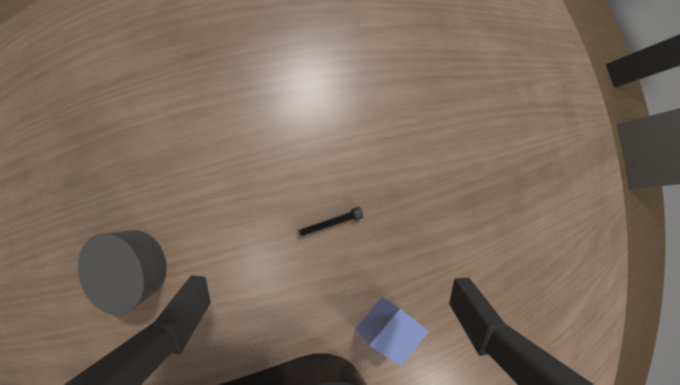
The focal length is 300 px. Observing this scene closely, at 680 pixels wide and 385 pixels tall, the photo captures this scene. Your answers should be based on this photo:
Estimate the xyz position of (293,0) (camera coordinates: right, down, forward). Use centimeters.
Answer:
(-3.3, -13.8, 18.0)

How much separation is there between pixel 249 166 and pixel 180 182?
0.142 ft

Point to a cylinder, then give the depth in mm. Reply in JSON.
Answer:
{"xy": [121, 269], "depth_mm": 111}

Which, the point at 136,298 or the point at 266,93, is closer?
the point at 136,298

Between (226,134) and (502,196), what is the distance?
0.205 m

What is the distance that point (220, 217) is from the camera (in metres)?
0.160

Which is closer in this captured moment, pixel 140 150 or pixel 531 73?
pixel 140 150

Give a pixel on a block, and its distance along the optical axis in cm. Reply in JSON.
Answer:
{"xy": [391, 331], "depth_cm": 15.3}

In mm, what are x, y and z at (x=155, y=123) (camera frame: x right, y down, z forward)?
(-112, -42, 153)

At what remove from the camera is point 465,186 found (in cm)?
20.3

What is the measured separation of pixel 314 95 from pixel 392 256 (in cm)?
11.3

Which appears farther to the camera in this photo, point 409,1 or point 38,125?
point 409,1

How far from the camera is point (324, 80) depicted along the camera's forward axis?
0.181m

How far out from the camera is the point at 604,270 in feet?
0.842

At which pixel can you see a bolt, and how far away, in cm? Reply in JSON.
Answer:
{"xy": [333, 221], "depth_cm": 17.1}

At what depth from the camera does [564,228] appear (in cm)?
23.3

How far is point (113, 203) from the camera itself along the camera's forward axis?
143mm

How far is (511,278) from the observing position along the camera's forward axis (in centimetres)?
21.0

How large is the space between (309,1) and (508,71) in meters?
0.185

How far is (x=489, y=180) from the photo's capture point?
20.9 centimetres
